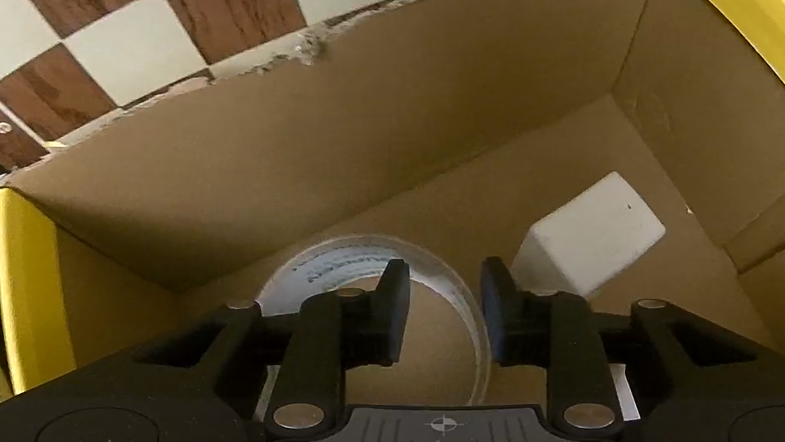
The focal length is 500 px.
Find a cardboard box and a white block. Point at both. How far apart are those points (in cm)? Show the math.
Cardboard box: pixel (380, 105), depth ≈ 15.8 cm
White block: pixel (592, 231), depth ≈ 15.5 cm
Difference across the image ≈ 8.0 cm
Depth difference = 15.8 − 15.5 = 0.3 cm
Distance = √(difference across the image² + depth difference²) = √(8.0² + 0.3²) = 8.0 cm
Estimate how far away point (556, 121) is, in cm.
23.7
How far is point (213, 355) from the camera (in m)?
0.073
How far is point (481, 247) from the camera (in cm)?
21.0
